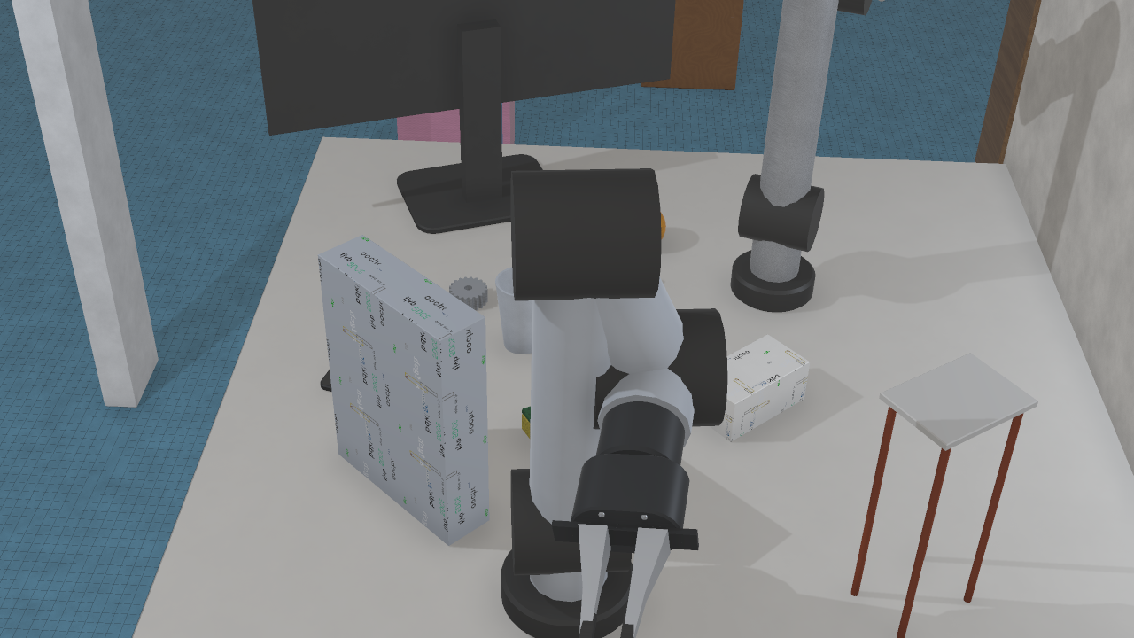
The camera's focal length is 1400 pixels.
Range to the box at 407,385? Round it. Answer in a sentence.
The box at 407,385 sits 5 feet from the camera.

The gear at 469,291 — depth? Round it. Answer in a sentence.
The camera is separated from the gear at 469,291 by 6 feet.

What's the camera's distance to the point at 620,54? Round it. Answer in a sentence.
The point at 620,54 has a depth from the camera of 7 feet.

Estimate how far the point at 624,483 lies from the monitor at 451,70 in the physical scene. Round it. Answer in a sentence.
From the monitor at 451,70 to the point at 624,483 it is 3 feet.

Please tell me the depth of the monitor at 451,70 as seen from the camera. Round it. Answer in a sentence.
The distance from the camera to the monitor at 451,70 is 6 feet.

Check whether the point at 414,176 lies at a greater depth than the point at 624,483. Yes or no?
Yes

